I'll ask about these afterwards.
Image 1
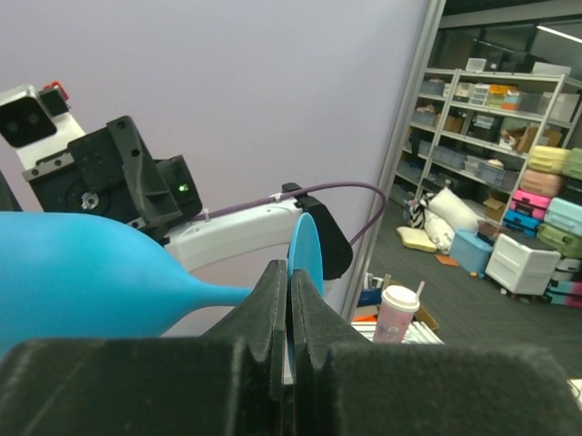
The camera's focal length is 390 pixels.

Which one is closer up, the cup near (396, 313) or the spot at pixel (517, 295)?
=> the cup near (396, 313)
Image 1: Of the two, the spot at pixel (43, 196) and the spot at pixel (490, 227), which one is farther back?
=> the spot at pixel (490, 227)
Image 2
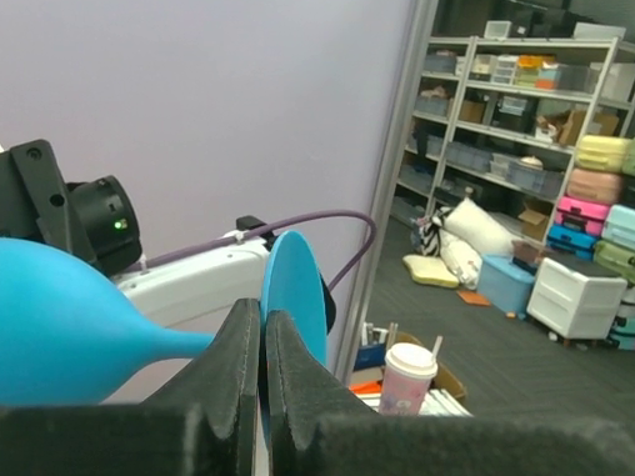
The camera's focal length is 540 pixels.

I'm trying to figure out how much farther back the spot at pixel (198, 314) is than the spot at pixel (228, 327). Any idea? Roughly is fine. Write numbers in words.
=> three hundred fifty-seven millimetres
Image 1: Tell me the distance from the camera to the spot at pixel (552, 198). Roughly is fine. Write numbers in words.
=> three thousand five hundred forty-four millimetres
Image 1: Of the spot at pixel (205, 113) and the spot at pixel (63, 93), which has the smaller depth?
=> the spot at pixel (63, 93)
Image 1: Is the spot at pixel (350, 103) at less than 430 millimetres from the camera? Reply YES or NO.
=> NO
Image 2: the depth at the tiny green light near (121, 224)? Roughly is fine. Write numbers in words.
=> three hundred ninety-two millimetres
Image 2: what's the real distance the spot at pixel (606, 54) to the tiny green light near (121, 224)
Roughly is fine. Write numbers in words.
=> four thousand three hundred ninety-five millimetres
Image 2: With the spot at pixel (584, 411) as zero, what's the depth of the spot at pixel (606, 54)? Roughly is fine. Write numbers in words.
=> one thousand eighty-nine millimetres
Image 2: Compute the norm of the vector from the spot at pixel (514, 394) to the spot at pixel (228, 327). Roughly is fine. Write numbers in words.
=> three thousand one hundred fifteen millimetres
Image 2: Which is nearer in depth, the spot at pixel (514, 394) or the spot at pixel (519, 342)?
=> the spot at pixel (514, 394)
